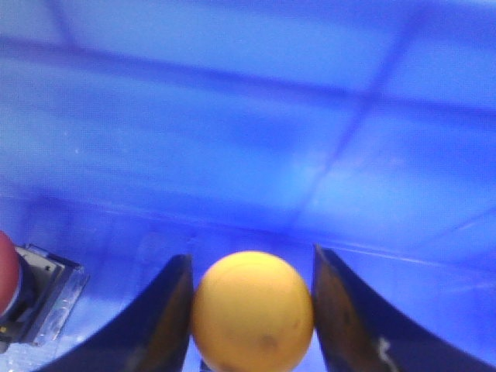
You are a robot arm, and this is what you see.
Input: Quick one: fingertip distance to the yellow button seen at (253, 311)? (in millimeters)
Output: 15 millimeters
